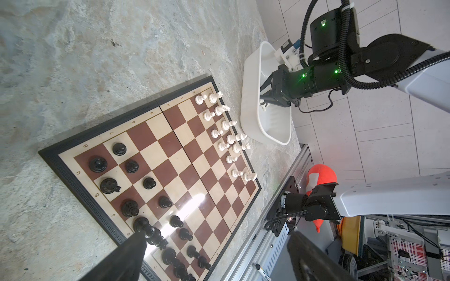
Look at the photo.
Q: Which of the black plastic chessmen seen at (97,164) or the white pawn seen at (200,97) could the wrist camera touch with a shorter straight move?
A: The black plastic chessmen
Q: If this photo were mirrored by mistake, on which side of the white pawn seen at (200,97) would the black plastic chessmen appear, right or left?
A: Right
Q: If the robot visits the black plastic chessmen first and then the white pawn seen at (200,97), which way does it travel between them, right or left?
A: Right
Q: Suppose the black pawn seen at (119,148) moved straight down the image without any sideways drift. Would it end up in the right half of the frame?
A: No
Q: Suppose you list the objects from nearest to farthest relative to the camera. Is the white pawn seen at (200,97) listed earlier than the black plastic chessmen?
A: No
